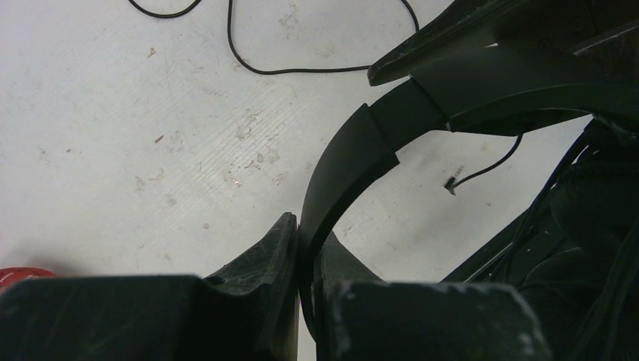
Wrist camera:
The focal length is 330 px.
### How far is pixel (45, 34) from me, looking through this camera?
336 mm from the camera.

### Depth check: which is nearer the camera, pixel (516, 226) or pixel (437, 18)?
I'd say pixel (437, 18).

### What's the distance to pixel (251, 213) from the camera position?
Somewhere near 376 mm.

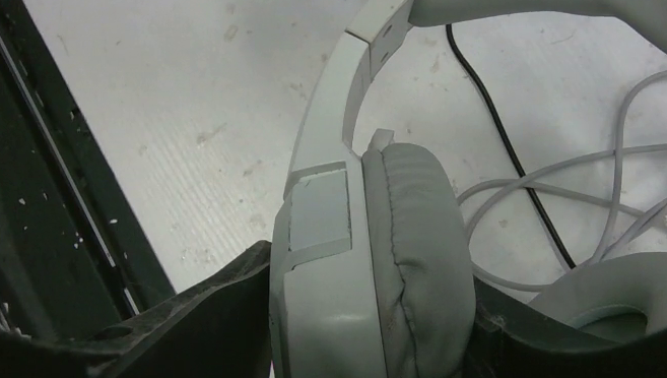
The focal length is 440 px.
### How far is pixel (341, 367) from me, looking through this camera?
81 mm from the camera.

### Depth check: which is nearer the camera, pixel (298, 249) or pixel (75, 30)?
I'd say pixel (298, 249).

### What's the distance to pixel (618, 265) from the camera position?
Somewhere near 167 mm.

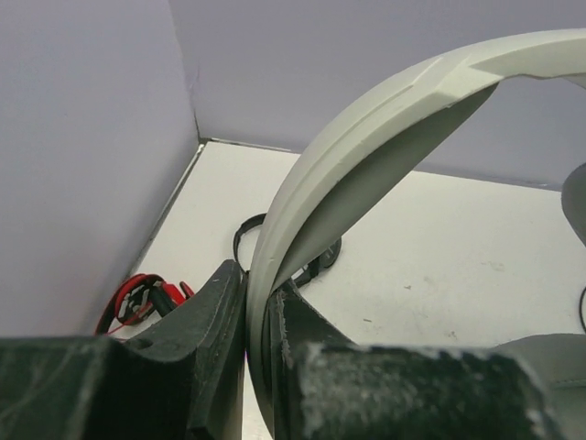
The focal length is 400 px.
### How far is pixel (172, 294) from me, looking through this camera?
549 mm from the camera.

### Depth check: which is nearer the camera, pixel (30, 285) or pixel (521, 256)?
I'd say pixel (30, 285).

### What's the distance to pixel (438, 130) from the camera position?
Somewhere near 101 mm.

